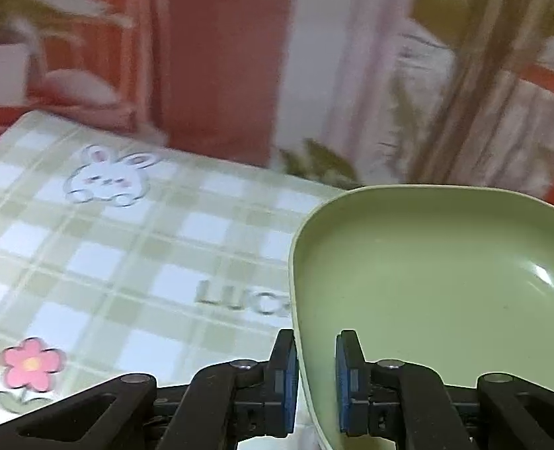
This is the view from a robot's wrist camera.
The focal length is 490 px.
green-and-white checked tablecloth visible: Yes
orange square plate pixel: Orange square plate not visible
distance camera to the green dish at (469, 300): 18.7 cm
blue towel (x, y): Can't see any blue towel
